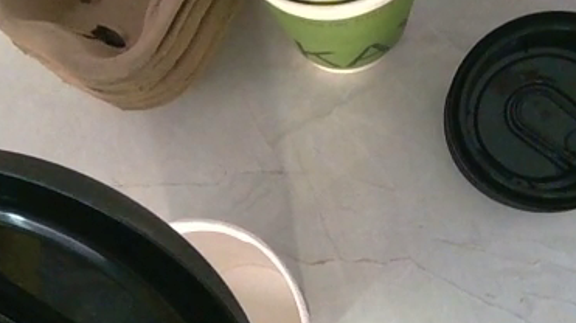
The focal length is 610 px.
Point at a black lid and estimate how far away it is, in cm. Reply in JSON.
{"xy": [556, 111], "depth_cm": 28.5}
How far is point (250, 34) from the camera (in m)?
0.36
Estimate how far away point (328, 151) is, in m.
0.34
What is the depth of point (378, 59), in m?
0.33
